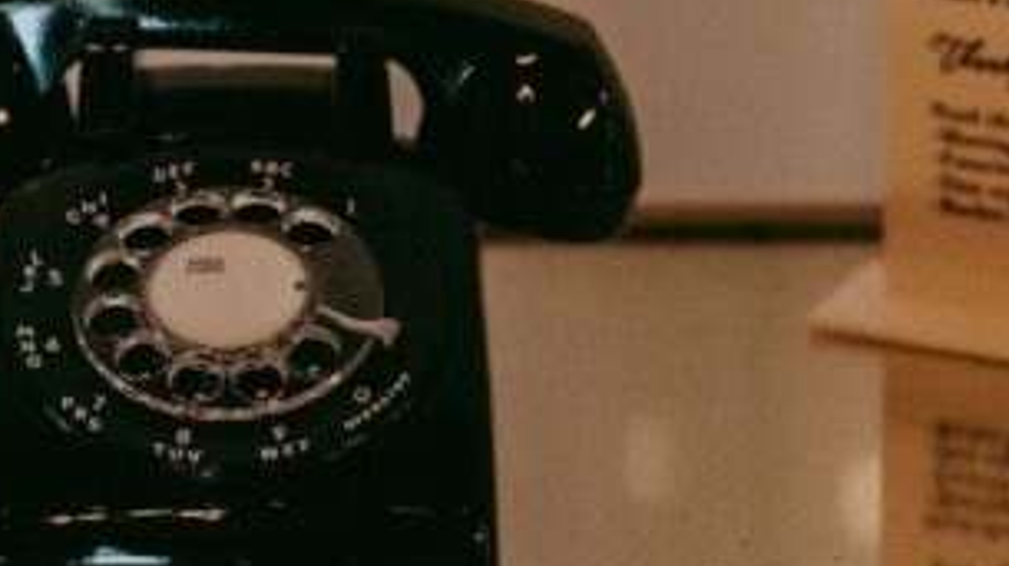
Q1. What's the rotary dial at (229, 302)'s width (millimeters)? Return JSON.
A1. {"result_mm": 81}

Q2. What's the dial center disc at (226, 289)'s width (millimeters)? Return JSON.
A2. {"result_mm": 42}

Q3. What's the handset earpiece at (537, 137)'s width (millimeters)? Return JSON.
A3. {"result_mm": 60}

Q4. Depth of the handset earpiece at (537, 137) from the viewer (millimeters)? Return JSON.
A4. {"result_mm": 1281}

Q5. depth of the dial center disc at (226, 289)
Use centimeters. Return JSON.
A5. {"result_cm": 120.5}

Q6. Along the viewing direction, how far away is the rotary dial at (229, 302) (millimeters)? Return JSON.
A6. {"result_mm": 1202}

